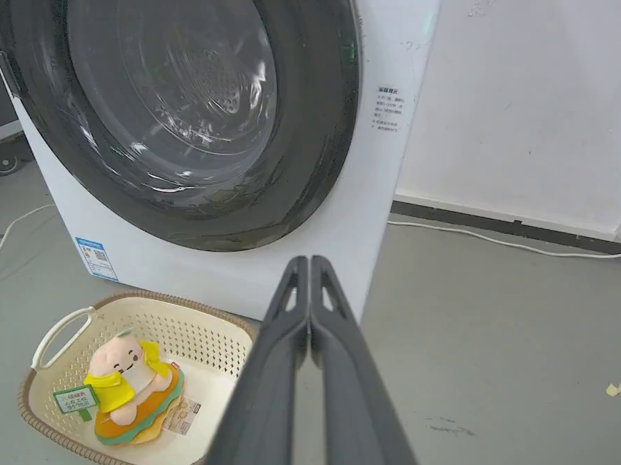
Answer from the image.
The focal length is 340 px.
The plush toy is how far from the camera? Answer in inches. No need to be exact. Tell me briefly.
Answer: Around 19 inches.
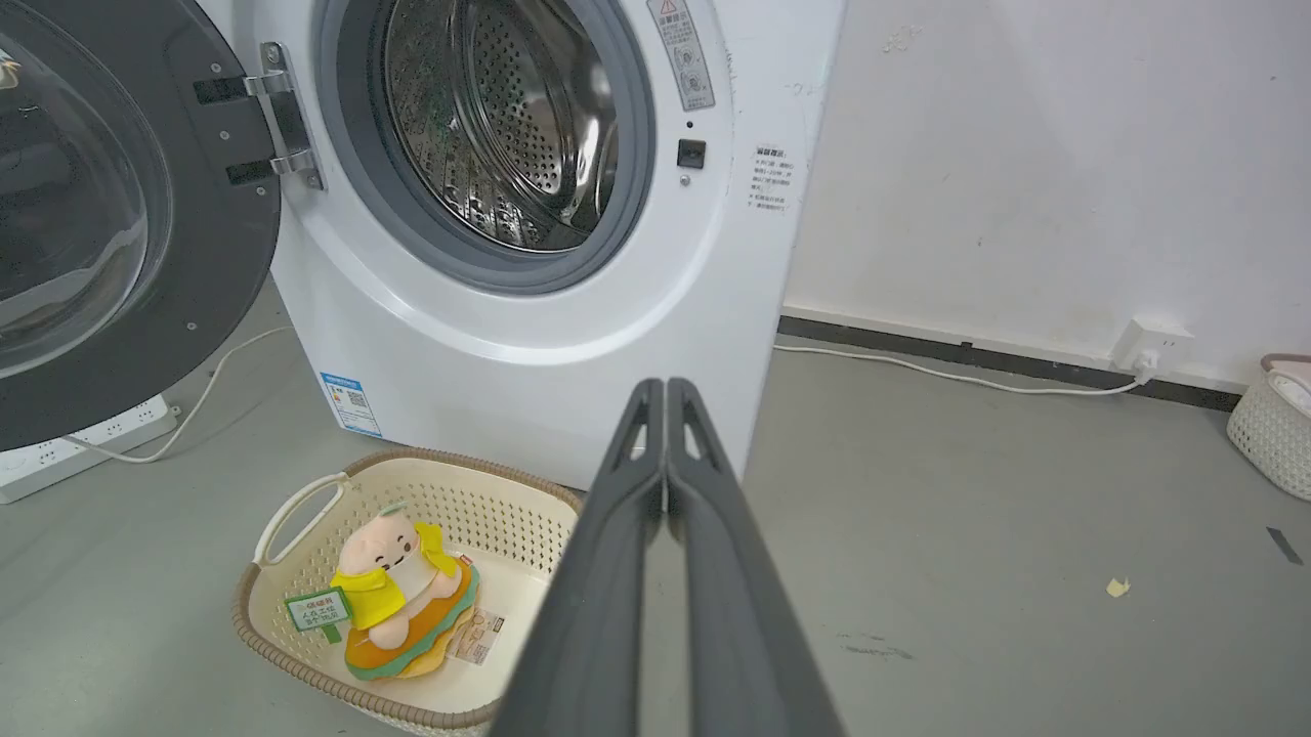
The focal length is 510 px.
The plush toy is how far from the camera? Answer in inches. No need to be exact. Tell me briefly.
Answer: Around 19 inches.
